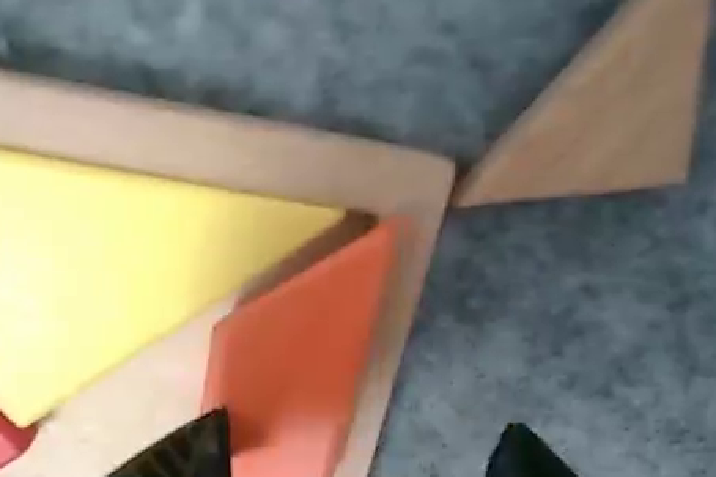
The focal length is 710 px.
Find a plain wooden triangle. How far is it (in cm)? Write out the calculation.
Position in the image: (608, 99)
Edge pixels: (571, 60), (688, 168)
Apparent size = √((688 − 571)² + (168 − 60)²) = 159 px
Physical size ≈ 2.3 cm
Distance = focal length × physical size ÷ apparent size = 710 × 2.3 ÷ 159 = 10.3 cm
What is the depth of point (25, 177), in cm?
10.8
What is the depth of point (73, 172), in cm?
10.7
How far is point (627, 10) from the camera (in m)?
0.100
